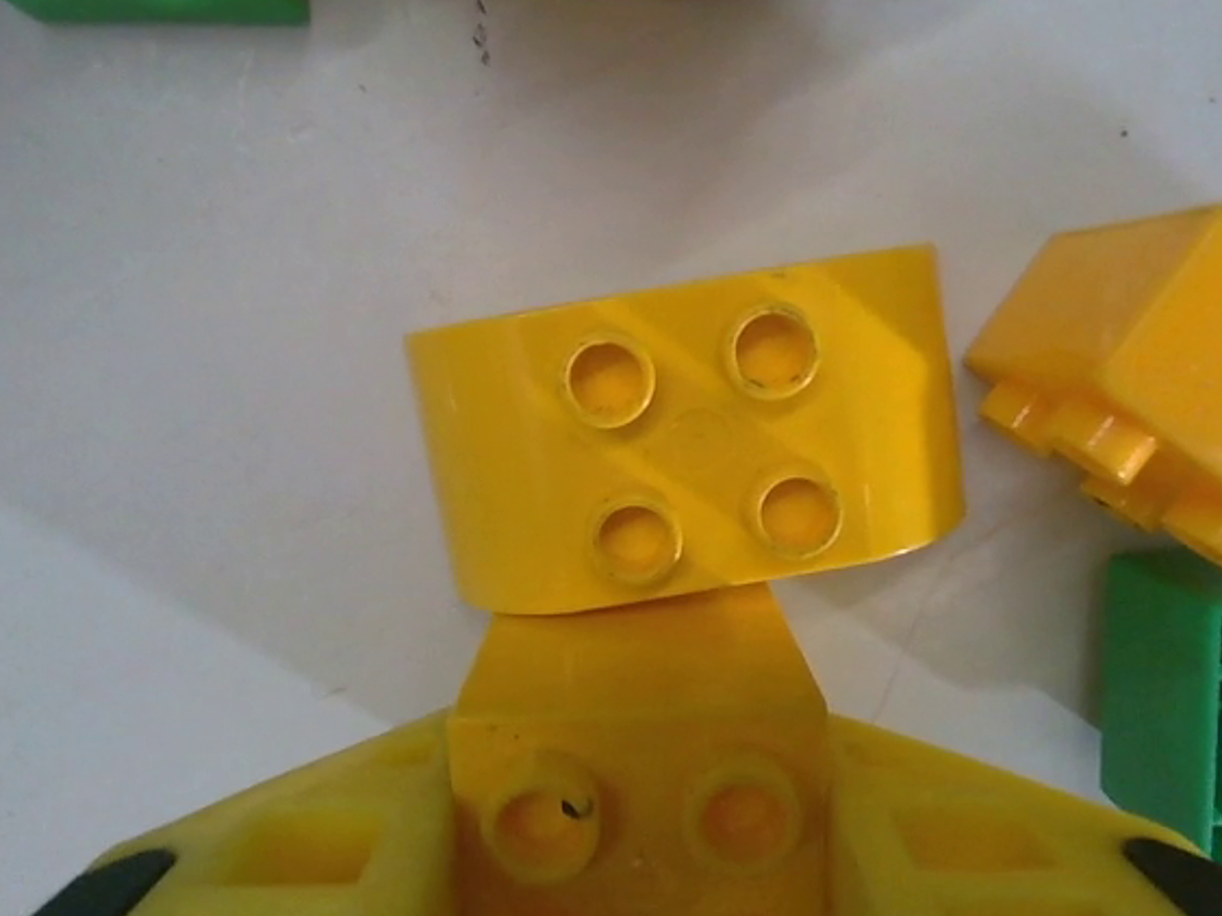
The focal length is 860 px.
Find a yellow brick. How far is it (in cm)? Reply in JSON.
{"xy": [632, 825], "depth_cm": 7.1}
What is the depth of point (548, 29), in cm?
9.8
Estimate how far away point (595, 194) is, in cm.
10.1
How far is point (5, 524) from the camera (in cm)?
10.7
